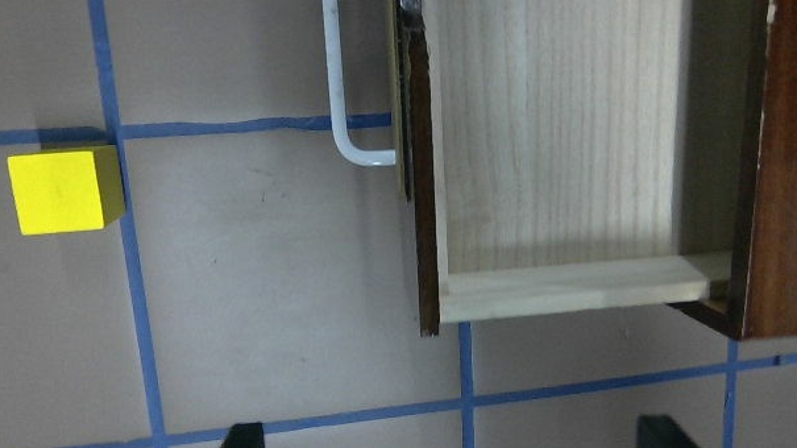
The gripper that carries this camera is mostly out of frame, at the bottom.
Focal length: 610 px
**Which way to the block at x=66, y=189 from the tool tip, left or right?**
Left

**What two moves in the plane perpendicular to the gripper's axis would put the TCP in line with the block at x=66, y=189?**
Left: 0.217m, up: 0.049m

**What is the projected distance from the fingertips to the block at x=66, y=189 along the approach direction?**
0.217m

